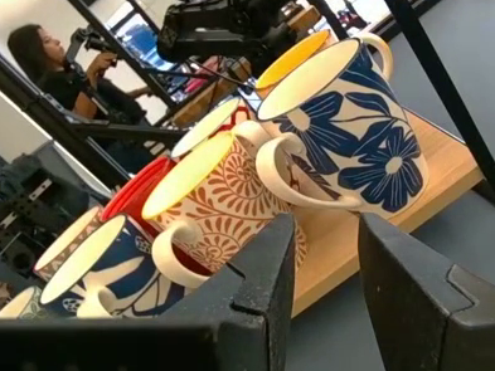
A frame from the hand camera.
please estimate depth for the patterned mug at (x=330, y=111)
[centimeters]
23.7 cm
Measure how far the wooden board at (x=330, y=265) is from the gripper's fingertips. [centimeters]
18.1 cm
